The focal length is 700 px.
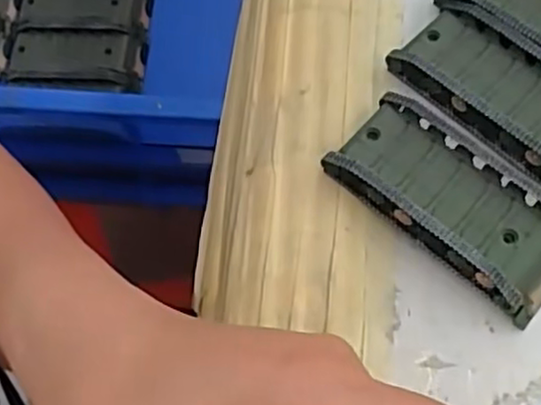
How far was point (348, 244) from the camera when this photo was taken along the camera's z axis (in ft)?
0.898

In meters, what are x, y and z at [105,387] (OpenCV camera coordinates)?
(-0.041, 0.047, 0.178)

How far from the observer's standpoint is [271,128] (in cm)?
29.8

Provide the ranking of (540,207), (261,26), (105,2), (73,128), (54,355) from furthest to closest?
(105,2) > (73,128) > (261,26) > (540,207) > (54,355)

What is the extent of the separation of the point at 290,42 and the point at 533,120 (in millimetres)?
110

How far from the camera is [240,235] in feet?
0.919

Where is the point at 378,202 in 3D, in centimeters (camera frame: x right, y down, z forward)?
(4.2, 0.0, 27.0)

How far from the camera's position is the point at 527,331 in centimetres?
26.4

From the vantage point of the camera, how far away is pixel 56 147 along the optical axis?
49.5 cm

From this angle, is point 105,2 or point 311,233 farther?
point 105,2

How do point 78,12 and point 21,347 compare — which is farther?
point 78,12

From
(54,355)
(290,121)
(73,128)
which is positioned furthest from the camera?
(73,128)

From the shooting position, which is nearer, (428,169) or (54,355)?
(54,355)

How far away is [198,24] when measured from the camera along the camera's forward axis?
2.210ft

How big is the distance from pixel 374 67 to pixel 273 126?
5.4 centimetres

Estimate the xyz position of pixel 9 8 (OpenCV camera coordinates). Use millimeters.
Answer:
(-201, -150, 547)

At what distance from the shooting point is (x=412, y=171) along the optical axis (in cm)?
27.3

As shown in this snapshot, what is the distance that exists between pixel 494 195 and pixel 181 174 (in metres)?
0.279

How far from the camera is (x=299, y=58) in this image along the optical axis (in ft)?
1.012

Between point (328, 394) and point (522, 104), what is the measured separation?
0.175 meters

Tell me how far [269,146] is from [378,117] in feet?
0.152

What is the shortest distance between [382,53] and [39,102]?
22.6 centimetres

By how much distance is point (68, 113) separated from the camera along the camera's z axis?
0.441m
